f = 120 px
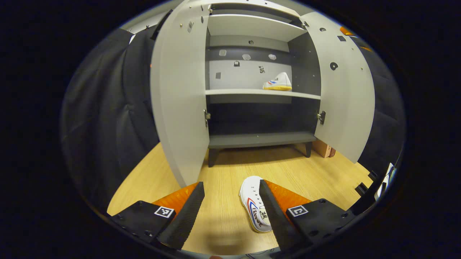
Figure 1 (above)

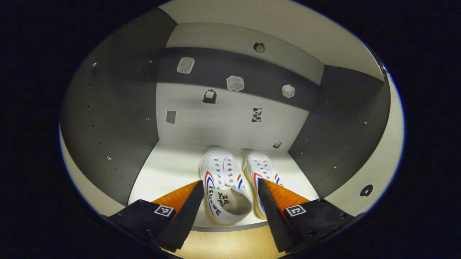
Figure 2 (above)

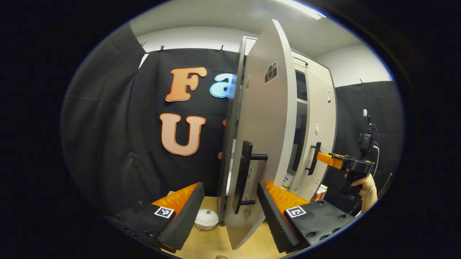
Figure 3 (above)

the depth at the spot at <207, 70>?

0.674 metres

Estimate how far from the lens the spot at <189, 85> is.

0.665 metres

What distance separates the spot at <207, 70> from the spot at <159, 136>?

0.601 metres

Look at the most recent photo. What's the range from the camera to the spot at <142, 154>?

0.596 metres

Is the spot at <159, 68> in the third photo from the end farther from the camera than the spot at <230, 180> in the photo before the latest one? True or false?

false

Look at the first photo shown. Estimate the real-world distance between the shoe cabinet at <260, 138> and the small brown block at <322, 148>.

0.330 metres

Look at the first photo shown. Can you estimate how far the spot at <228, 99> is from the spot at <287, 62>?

0.459 metres

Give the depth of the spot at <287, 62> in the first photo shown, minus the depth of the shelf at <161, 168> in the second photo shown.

0.294 metres

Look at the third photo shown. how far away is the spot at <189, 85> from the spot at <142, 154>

0.606 metres

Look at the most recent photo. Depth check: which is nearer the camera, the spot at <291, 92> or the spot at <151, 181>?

the spot at <291, 92>

